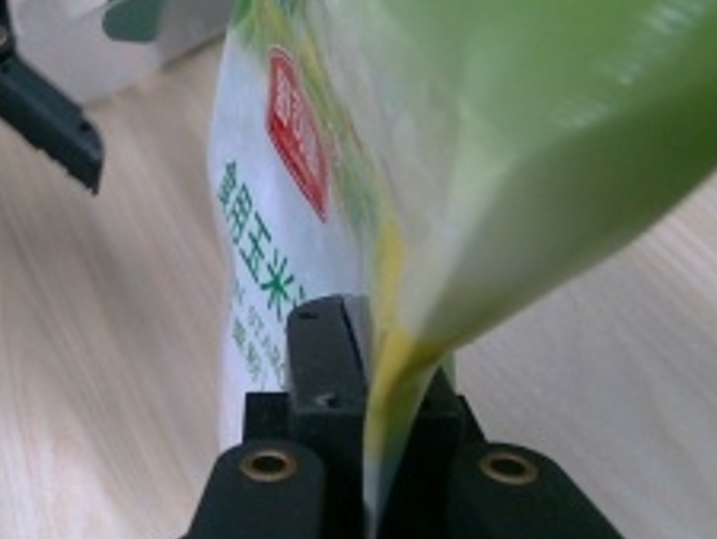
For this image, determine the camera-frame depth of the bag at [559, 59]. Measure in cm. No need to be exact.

6 cm.

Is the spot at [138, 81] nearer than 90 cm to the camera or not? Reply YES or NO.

YES.

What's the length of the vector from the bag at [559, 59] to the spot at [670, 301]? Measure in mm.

219 mm.

